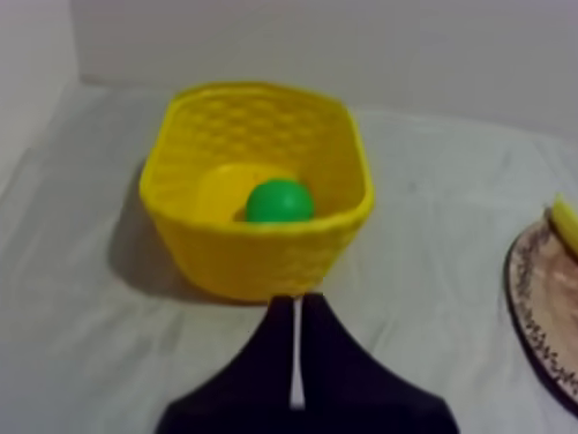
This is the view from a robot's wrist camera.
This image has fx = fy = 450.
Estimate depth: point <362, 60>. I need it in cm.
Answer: About 65.5 cm
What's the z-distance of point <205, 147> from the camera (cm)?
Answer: About 51.3 cm
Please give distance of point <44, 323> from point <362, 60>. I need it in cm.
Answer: About 56.5 cm
